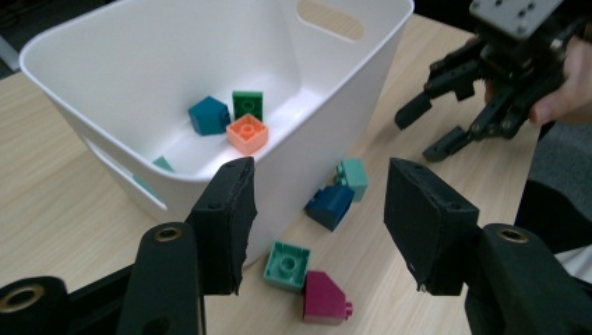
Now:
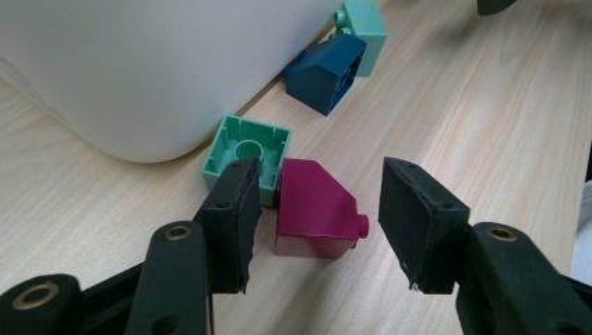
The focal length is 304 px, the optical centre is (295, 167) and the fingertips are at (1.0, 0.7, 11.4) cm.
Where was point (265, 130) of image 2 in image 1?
[297, 250]
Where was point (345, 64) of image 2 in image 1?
[343, 203]
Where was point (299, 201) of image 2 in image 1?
[315, 296]
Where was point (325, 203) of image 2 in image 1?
[329, 297]
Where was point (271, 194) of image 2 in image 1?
[300, 289]
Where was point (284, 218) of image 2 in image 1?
[308, 305]
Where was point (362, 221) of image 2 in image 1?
[348, 306]
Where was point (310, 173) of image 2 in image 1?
[321, 280]
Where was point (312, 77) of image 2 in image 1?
[323, 207]
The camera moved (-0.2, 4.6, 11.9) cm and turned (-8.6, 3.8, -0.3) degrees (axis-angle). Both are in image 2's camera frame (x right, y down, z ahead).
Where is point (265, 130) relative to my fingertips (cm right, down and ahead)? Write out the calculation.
Same point in image 1: (297, 250)
Lens distortion: small
With the camera's turn undone = (297, 250) rotated by (8.6, -3.8, 0.3) degrees = (277, 203)
Shift in y = 203 - 130 = 73 px
Pixels from centre = 203 - 167 = 36 px
Depth = (focal length × move down - pixels from centre × move ahead) / shift = (304 × 4.6 - 36 × 11.9) / 73 = (1398.4 - 428.4) / 73 = 970 / 73 = 13.3 cm
Right of the camera = (x - centre x) × depth / focal length = (265 - 295) × 13.3 / 304 = -1.3 cm
Down from the camera = (y - centre y) × depth / focal length = (130 - 167) × 13.3 / 304 = -1.6 cm
From the fingertips = (right, down, depth) - fingertips = (-1.3, -1.6, 13.3) - (1.0, 0.7, 11.4) = (-2.3, -2.3, 1.9) cm
Would closing now pinch that exact spot? no
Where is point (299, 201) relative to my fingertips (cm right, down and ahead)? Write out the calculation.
Same point in image 1: (315, 296)
Lens distortion: small
With the camera's turn undone = (315, 296) rotated by (8.6, -3.8, 0.3) degrees = (294, 245)
Shift in y = 245 - 201 = 44 px
Pixels from centre = 245 - 167 = 78 px
Depth = (focal length × move down - pixels from centre × move ahead) / shift = (304 × 4.6 - 78 × 11.9) / 44 = (1398.4 - 928.2) / 44 = 470.2 / 44 = 10.7 cm
Right of the camera = (x - centre x) × depth / focal length = (299 - 295) × 10.7 / 304 = 0.1 cm
Down from the camera = (y - centre y) × depth / focal length = (201 - 167) × 10.7 / 304 = 1.2 cm
From the fingertips = (right, down, depth) - fingertips = (0.1, 1.2, 10.7) - (1.0, 0.7, 11.4) = (-0.9, 0.5, -0.7) cm
Would closing now pinch that exact spot? yes
